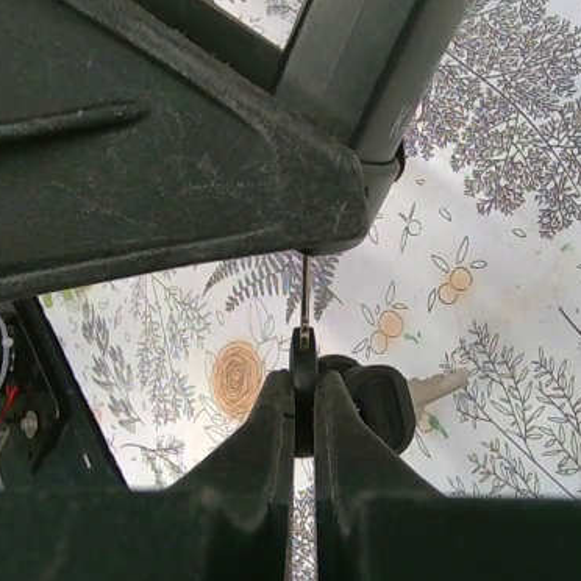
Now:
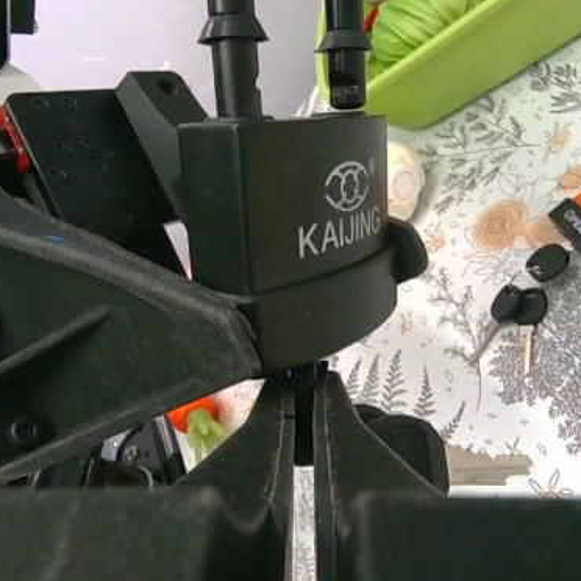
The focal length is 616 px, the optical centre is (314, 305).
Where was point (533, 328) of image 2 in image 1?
hidden
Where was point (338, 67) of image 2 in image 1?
moved
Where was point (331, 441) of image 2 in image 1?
on the gripper
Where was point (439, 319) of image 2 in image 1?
hidden
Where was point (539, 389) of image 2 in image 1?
[437, 135]
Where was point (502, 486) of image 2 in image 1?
[398, 269]
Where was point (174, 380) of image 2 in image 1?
moved
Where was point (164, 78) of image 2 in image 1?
out of view
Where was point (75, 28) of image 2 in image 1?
out of view
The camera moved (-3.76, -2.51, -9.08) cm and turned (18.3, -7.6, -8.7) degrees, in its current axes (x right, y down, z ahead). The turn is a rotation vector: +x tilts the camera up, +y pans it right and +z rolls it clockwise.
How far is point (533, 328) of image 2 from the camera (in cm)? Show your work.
Same point in image 1: hidden, so can't triangulate
Estimated depth: about 36.2 cm
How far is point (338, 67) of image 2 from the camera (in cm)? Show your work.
Same point in image 1: it moved, so can't triangulate
Estimated depth: about 13.1 cm
